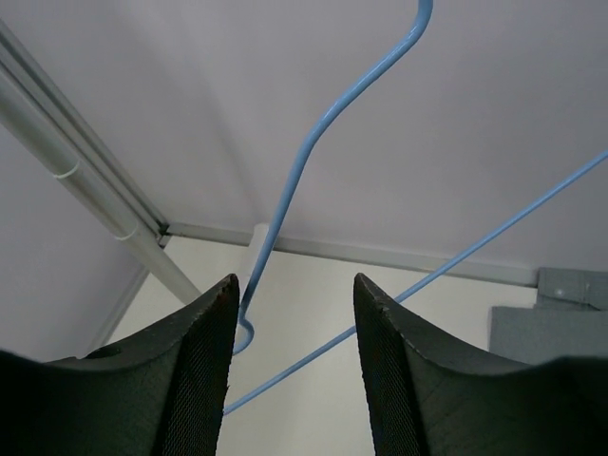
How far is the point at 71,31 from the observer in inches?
16.29

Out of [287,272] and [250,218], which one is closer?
[287,272]

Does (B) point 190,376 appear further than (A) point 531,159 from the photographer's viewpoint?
No

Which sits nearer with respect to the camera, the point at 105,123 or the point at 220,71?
the point at 220,71

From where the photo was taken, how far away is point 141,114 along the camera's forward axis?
49.2 centimetres

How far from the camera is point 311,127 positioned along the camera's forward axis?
1.382 ft

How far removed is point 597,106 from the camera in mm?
308

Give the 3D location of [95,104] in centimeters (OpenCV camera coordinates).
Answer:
(-28.4, -17.4, 50.3)

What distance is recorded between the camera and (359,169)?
1.482 feet

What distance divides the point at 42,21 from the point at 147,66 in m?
0.125

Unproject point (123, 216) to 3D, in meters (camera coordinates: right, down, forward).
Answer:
(-0.154, -0.013, 0.316)

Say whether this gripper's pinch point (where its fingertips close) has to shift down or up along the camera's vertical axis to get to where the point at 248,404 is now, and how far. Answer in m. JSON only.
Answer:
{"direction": "down", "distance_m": 0.198}

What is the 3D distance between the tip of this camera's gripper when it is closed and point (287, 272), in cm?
43.1

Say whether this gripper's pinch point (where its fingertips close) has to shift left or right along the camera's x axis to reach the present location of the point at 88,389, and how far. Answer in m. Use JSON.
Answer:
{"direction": "left", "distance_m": 0.023}

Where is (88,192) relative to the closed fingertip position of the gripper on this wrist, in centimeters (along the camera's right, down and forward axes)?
(-16.1, -5.0, 13.4)

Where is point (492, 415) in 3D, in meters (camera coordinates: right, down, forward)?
(0.024, 0.024, 0.047)

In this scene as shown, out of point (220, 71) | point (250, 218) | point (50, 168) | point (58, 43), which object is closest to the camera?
point (50, 168)

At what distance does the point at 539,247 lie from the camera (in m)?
0.467

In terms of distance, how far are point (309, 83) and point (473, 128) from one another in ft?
0.550

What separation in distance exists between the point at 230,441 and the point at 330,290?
0.232 meters

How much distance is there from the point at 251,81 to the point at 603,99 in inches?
12.57

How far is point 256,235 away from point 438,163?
310mm

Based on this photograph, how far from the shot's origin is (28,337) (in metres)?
0.525

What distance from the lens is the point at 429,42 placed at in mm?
307

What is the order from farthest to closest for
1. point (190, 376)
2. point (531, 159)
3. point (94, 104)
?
1. point (94, 104)
2. point (531, 159)
3. point (190, 376)

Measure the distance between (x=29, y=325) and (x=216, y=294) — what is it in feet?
1.829

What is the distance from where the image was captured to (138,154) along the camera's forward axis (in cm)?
57.1
